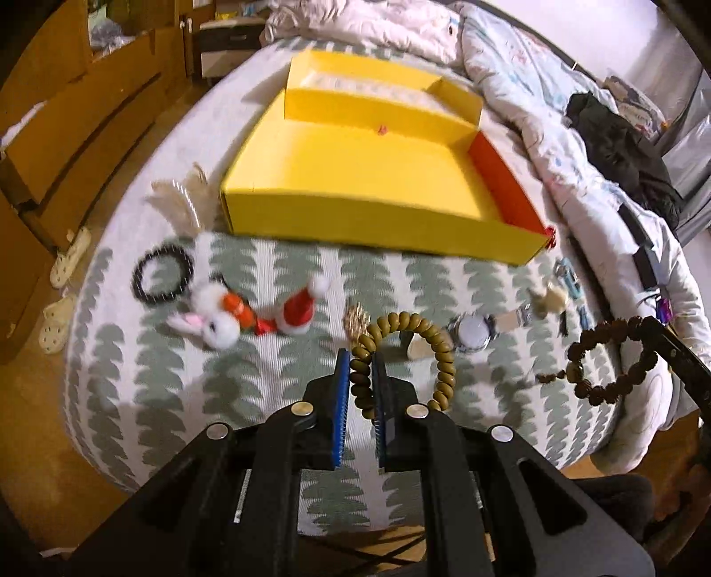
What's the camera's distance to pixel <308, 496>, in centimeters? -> 16 cm
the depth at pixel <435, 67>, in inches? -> 26 in
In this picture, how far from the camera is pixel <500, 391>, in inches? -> 9 in
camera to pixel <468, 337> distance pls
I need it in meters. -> 0.24 m
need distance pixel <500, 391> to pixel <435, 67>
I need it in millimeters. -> 949 mm
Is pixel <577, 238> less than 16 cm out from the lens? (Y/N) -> N
